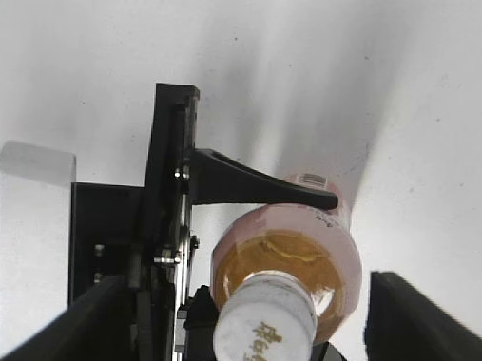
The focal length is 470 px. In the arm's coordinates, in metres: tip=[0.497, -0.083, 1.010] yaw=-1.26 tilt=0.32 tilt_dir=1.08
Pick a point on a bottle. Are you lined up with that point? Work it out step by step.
Bottle: at (286, 266)
Where the gripper would land: (260, 288)
Error right in the picture ~ 0.004 m
Error up in the picture ~ -0.005 m, after correcting for the viewing angle (in raw pixels, the point is above the landing spot)
Picture right, in the arm's axes = (cos(yaw), sin(yaw)) = (cos(-1.26), sin(-1.26)) = (0.306, -0.952)
Picture up, in the arm's axes = (-sin(yaw), cos(yaw)) = (0.952, 0.306)
Move = error right * picture right + error up * picture up = 0.004 * (0.306, -0.952) + (-0.005) * (0.952, 0.306) = (-0.004, -0.005) m
New position = tip + move = (0.497, -0.083) + (-0.004, -0.005) = (0.493, -0.088) m
Length of the move = sqrt((-0.004)**2 + (-0.005)**2) = 0.006 m
Lined up (within 0.02 m)? 0.006 < 0.02, so yes
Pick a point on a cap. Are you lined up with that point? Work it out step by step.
Cap: at (267, 322)
Where the gripper would land: (260, 288)
Error right in the picture ~ 0.004 m
Error up in the picture ~ -0.008 m
Picture right, in the arm's axes = (cos(yaw), sin(yaw)) = (cos(-1.26), sin(-1.26)) = (0.306, -0.952)
Picture up, in the arm's axes = (-sin(yaw), cos(yaw)) = (0.952, 0.306)
Move = error right * picture right + error up * picture up = 0.004 * (0.306, -0.952) + (-0.008) * (0.952, 0.306) = (-0.006, -0.006) m
New position = tip + move = (0.497, -0.083) + (-0.006, -0.006) = (0.491, -0.089) m
Length of the move = sqrt((-0.006)**2 + (-0.006)**2) = 0.008 m
Lined up (within 0.02 m)? 0.008 < 0.02, so yes
